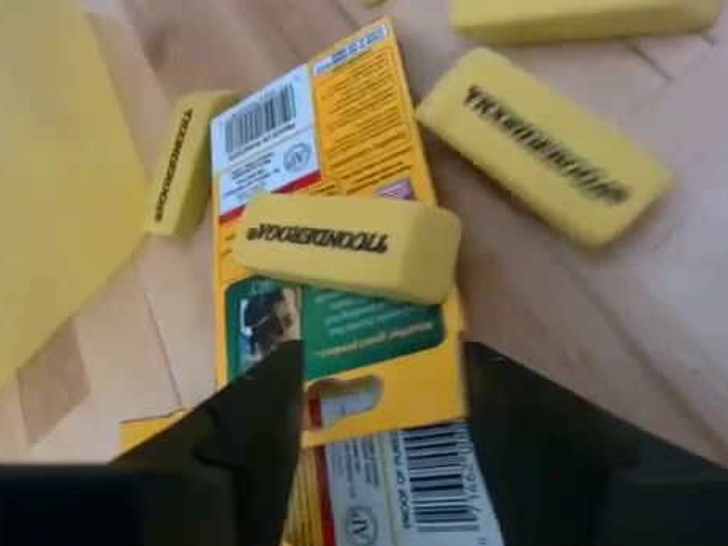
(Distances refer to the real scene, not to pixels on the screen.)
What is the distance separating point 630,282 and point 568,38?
0.203 feet

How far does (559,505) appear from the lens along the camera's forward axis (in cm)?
6.9

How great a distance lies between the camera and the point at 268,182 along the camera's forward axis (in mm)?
157

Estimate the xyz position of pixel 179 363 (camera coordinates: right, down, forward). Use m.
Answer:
(-0.064, 0.031, 0.175)

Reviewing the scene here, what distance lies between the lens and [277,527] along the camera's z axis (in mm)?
82

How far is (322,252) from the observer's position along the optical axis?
12.5cm

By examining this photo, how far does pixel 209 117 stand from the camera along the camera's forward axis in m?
0.181

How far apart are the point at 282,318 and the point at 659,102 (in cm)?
10.4

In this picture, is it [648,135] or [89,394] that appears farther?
[89,394]

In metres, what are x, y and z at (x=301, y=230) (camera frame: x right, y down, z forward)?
(-0.016, -0.011, 0.131)

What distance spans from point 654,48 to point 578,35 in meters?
0.017

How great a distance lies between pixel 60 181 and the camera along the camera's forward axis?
0.167m

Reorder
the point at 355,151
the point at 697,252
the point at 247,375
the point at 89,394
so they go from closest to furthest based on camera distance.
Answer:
the point at 247,375
the point at 697,252
the point at 355,151
the point at 89,394

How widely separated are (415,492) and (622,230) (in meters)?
0.070

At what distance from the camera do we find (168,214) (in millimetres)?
180

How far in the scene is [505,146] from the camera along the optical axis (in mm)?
121

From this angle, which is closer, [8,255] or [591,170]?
[591,170]

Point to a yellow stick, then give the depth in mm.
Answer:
(342,246), 122 mm
